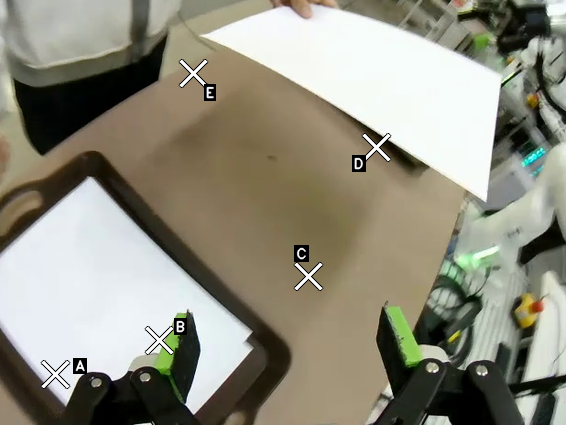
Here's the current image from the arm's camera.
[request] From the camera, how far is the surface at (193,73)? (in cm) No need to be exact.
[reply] 54 cm.
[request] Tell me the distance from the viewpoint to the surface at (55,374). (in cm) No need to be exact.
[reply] 28 cm.
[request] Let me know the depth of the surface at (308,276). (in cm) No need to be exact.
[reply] 46 cm.
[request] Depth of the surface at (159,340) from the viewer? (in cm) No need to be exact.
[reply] 35 cm.
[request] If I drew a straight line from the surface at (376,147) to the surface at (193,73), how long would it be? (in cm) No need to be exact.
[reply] 38 cm.
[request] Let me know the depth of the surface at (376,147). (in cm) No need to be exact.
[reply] 63 cm.
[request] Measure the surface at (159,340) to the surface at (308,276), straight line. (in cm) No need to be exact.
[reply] 22 cm.
